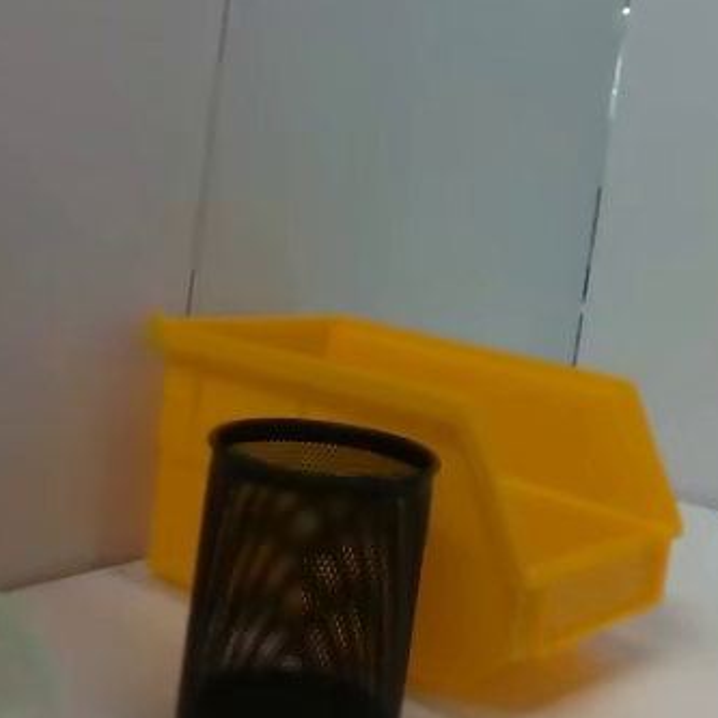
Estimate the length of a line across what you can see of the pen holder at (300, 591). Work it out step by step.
Actual size: about 7.6 cm
Edges: (194, 578), (415, 606)
Apparent size = sqrt((415 - 194)^2 + (606 - 578)^2) = 223 px
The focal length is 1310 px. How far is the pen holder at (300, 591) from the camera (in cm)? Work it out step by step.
Distance = focal length * actual size / apparent size = 1310 * 7.6 / 223 = 44.6 cm
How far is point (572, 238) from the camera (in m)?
0.950
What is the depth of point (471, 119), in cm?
82.4
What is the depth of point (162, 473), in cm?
60.5
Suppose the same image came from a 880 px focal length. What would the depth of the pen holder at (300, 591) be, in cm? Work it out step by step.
Distance = focal length * actual size / apparent size = 880 * 7.6 / 223 = 30.0 cm
